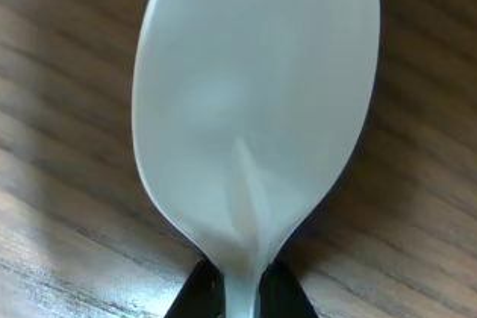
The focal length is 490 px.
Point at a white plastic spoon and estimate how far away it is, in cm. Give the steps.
Location: (256, 67)
Edge pixels: (134, 80), (358, 136)
Span in pixels = √((358 − 134)² + (136 − 80)²) = 231 px
Real span ≈ 3.9 cm
Distance from the camera = focal length × real span ÷ span in pixels = 490 × 3.9 ÷ 231 = 8.3 cm
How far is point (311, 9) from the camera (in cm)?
7.6
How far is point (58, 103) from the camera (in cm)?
8.6
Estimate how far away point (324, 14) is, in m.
0.08
